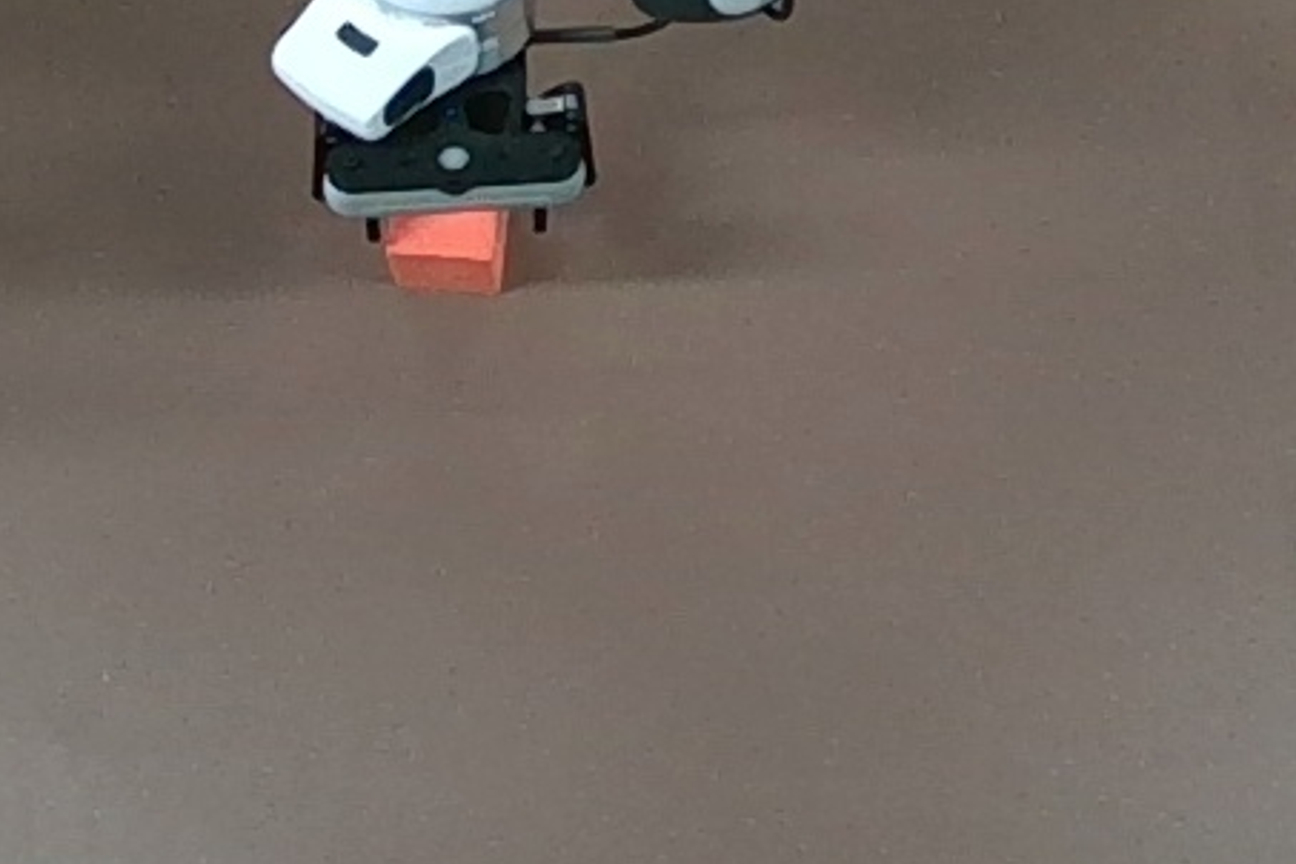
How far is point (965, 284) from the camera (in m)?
1.11
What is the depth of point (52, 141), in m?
1.16
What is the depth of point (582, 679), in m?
1.04
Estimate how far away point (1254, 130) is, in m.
1.14
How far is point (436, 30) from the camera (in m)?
0.85
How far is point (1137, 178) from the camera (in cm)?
113.8
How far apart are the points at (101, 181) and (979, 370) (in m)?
0.54
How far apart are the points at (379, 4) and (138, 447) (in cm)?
37.0
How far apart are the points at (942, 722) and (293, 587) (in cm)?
36.5
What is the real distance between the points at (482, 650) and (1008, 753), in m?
0.29
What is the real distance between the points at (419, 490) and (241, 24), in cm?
32.0
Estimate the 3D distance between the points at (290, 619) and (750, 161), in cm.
38.2
